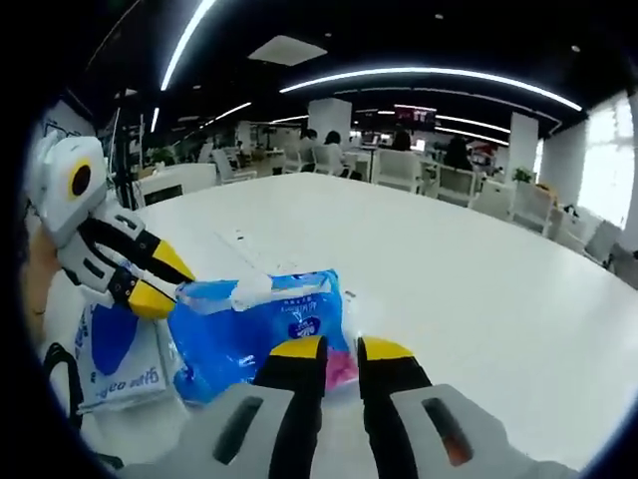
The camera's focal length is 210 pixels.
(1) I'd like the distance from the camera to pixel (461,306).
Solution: 19.6 cm from the camera.
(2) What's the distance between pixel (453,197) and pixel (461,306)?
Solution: roughly 252.0 cm
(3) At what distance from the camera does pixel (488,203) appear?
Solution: Roughly 231.7 cm.
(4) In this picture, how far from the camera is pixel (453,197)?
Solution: About 226.5 cm from the camera.
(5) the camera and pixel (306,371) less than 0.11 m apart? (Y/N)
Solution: Y.
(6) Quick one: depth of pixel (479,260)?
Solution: I'd estimate 29.0 cm.
